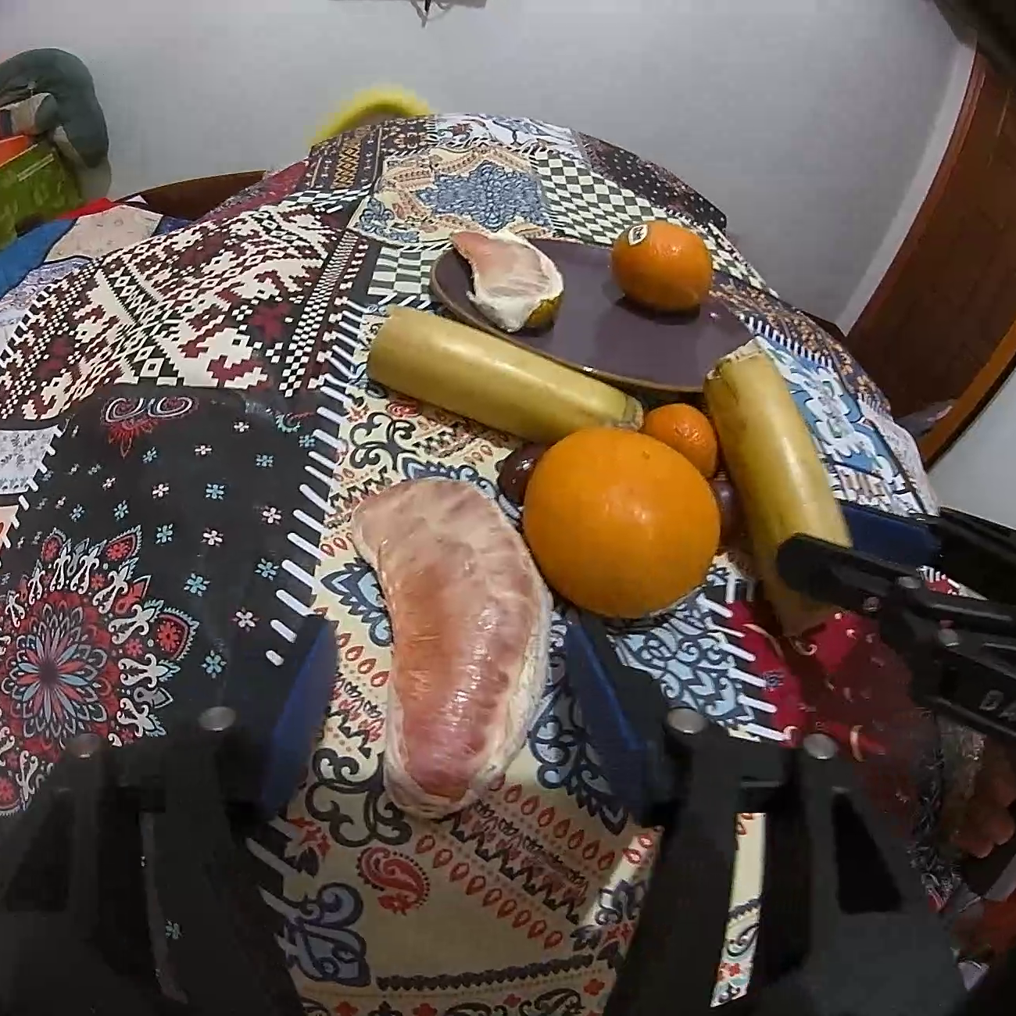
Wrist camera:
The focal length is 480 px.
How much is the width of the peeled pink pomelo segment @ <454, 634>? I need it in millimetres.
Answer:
I'd say 41 mm.
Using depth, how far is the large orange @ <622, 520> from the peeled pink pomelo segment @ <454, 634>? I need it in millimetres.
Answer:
Somewhere around 52 mm.
